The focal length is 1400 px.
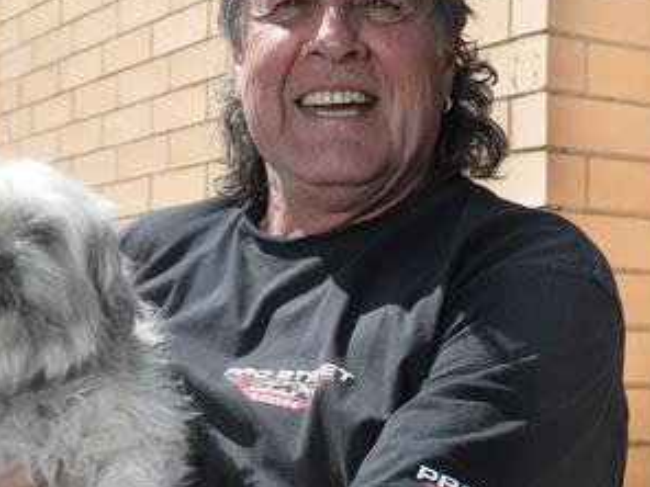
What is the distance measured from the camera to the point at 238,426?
2266 millimetres

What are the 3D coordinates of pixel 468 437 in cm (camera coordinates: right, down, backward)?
(18, 24, -173)

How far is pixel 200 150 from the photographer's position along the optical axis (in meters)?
5.67

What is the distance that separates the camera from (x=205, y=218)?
2718mm

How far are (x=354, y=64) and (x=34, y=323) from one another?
2.34 ft

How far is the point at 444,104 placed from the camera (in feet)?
8.32

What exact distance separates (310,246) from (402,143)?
241 millimetres

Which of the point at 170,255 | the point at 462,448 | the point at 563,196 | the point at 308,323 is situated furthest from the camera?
the point at 563,196

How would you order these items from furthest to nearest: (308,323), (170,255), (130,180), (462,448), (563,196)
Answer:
(130,180), (563,196), (170,255), (308,323), (462,448)

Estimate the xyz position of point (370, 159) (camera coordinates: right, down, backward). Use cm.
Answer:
(8, -14, -239)

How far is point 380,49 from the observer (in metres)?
2.35

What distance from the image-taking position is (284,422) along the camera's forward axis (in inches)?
84.4

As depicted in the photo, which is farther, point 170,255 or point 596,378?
point 170,255

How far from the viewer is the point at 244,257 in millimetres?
2491

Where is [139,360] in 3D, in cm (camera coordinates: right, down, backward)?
(-33, 21, -249)

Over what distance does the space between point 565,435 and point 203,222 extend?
109cm

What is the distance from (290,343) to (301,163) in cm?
36

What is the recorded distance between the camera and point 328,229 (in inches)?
96.7

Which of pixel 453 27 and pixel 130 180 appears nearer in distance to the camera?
pixel 453 27

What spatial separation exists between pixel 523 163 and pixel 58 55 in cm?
364

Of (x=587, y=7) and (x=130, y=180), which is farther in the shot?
(x=130, y=180)

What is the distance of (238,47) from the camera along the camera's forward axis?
8.49ft

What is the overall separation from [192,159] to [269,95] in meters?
3.29
